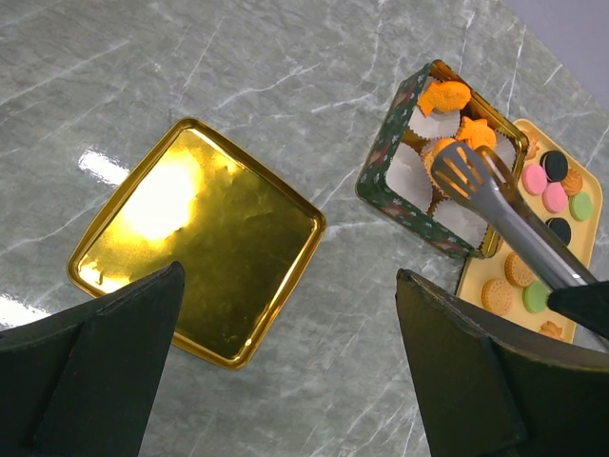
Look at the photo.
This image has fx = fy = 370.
In gripper-forward terms, how far away is the tray at <200, 205> from the tips? Moving straight along its axis, the tool tip reaches the level of the tray at <200, 205> after 0.156 metres.
Find the distance between the round brown cookie at <498, 289> and the camera. Seen from the camera, the round brown cookie at <498, 289> lies at a depth of 0.471 metres.
how far sideways is the tray at <200, 205> from the tool tip With respect to the gripper tips, the lateral displacement of the tray at <200, 205> is 0.092 metres left.
